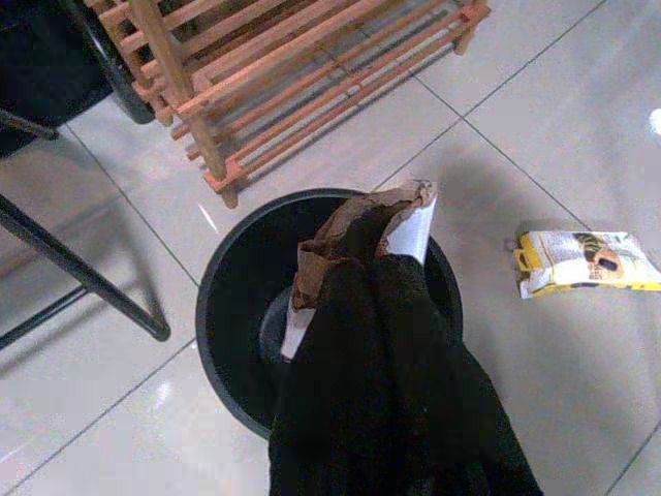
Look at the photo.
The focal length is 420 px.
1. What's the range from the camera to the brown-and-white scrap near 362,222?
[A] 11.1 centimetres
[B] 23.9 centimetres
A
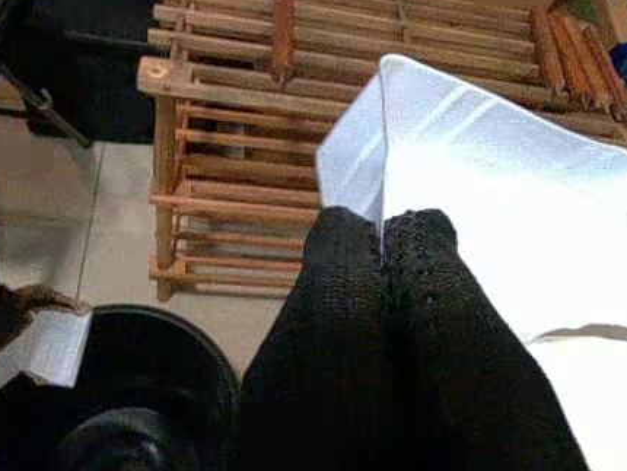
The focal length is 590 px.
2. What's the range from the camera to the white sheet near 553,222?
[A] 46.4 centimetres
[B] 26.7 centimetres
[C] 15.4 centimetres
C
